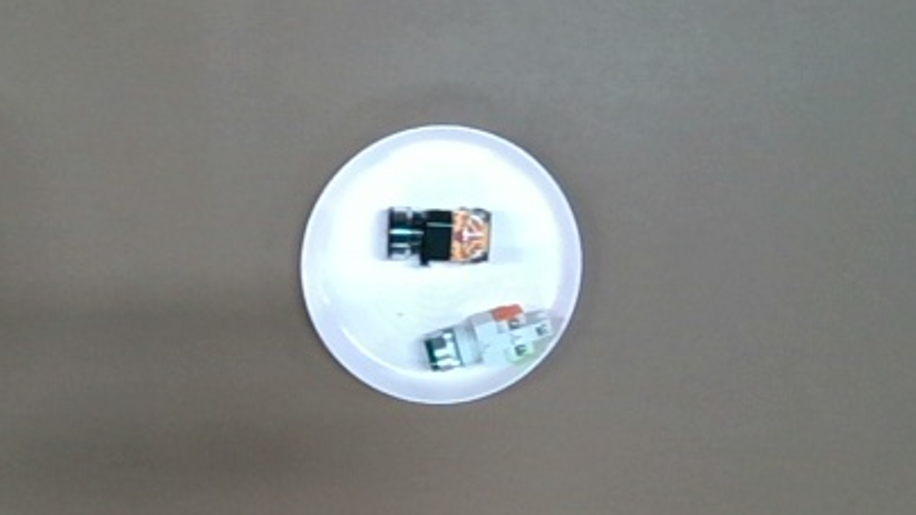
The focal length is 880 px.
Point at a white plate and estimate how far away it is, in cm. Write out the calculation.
Position in the image: (375, 309)
Edge pixels: (302, 265), (581, 265)
Apparent size = 581 - 302 = 279 px
True size ≈ 18.6 cm
Distance from the camera = focal length × true size / apparent size = 880 × 18.6 / 279 = 58.7 cm
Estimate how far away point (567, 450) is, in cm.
62.4
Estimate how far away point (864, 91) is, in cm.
56.2
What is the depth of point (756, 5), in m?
0.555
